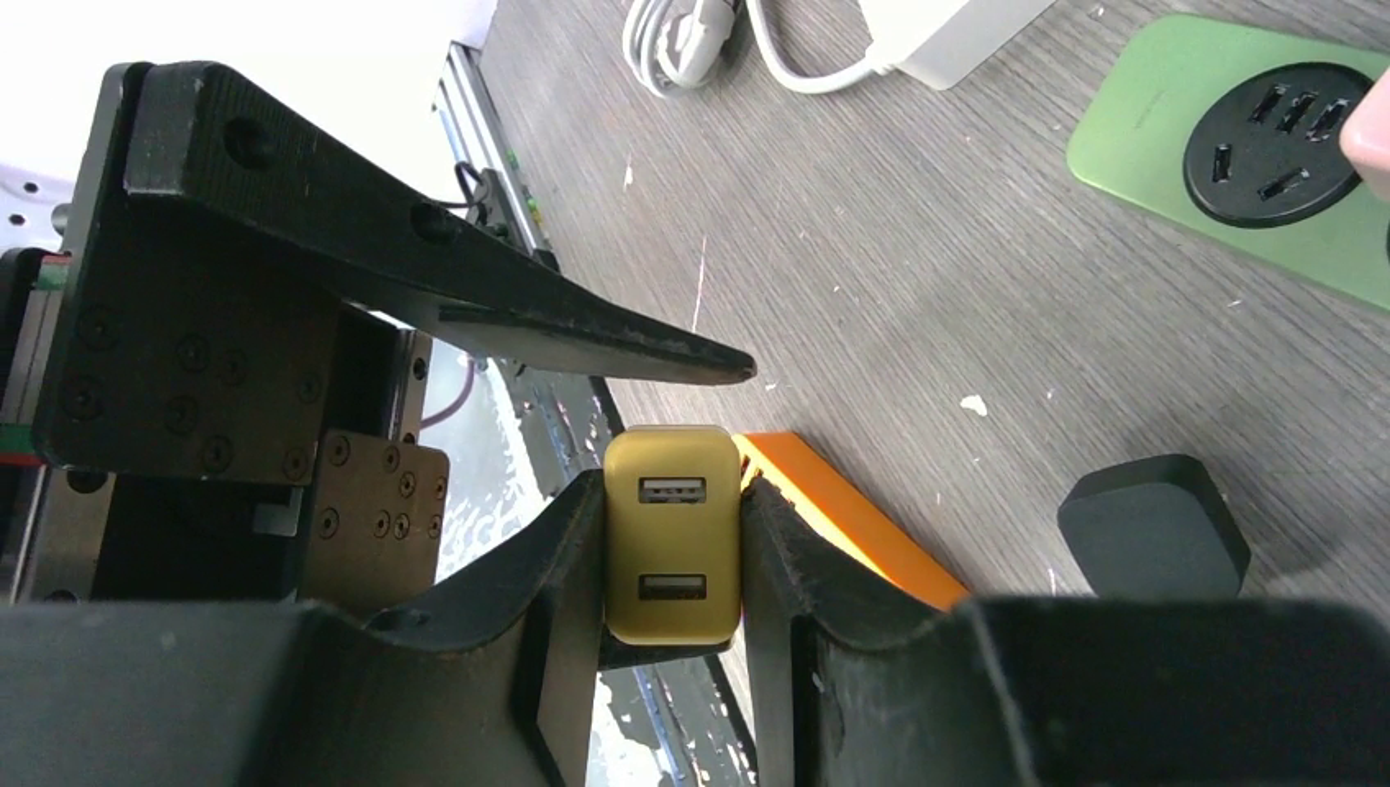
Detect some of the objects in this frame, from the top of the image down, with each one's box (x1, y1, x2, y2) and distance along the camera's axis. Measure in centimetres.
1. white cable: [623, 0, 882, 97]; 35.2 cm
2. green power strip: [1067, 15, 1390, 310]; 18.7 cm
3. black plastic block: [1057, 454, 1251, 600]; 17.1 cm

